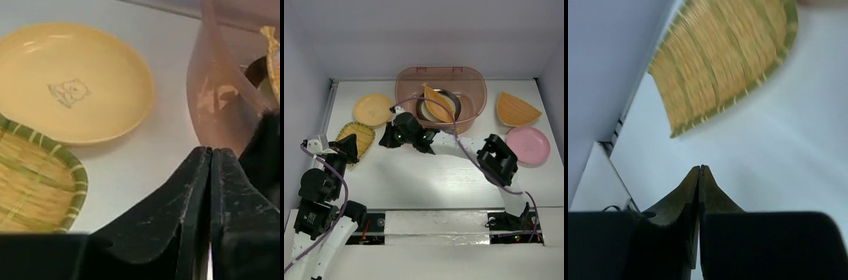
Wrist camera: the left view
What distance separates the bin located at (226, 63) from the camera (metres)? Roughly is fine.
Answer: 0.46 metres.
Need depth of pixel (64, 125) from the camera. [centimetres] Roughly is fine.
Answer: 55 centimetres, roughly.
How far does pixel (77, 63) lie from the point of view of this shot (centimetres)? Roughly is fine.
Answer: 62 centimetres.
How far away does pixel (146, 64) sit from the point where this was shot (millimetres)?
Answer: Looks like 623 millimetres.
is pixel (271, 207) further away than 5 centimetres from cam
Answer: yep
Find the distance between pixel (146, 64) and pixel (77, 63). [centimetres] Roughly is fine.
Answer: ~9 centimetres
